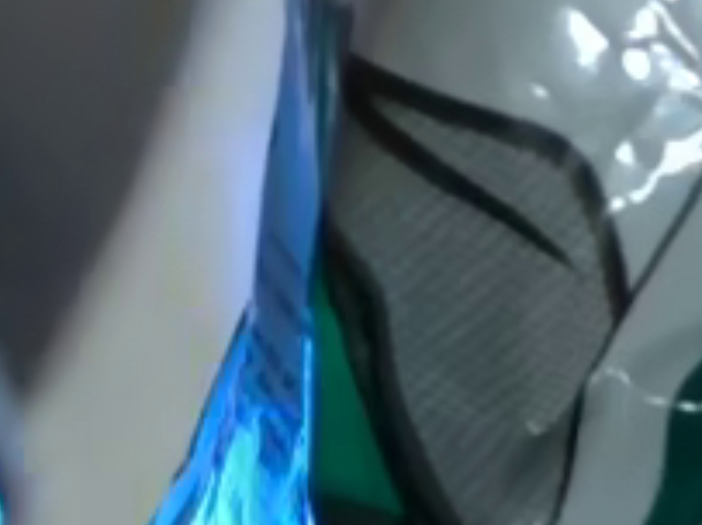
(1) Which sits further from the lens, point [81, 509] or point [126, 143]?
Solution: Point [81, 509].
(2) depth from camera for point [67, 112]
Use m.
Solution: Roughly 0.217 metres.
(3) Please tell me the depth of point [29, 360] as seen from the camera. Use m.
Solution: Roughly 0.248 metres.
